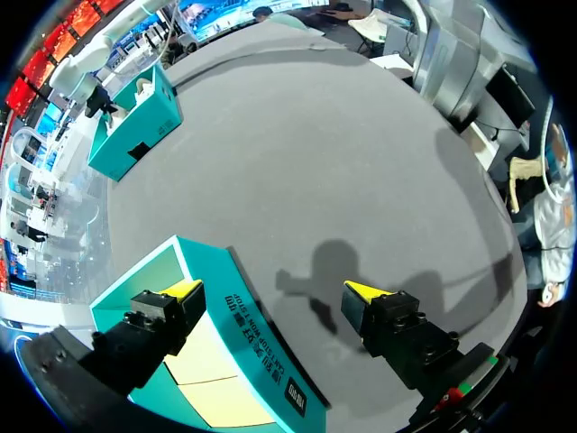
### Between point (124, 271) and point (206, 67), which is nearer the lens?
point (124, 271)

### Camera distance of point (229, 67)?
497 mm

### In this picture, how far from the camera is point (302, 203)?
323 mm

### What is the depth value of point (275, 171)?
348 mm

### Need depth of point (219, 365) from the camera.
260 mm

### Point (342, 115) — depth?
359 mm

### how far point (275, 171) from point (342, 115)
196 mm

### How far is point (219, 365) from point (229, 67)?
835 mm

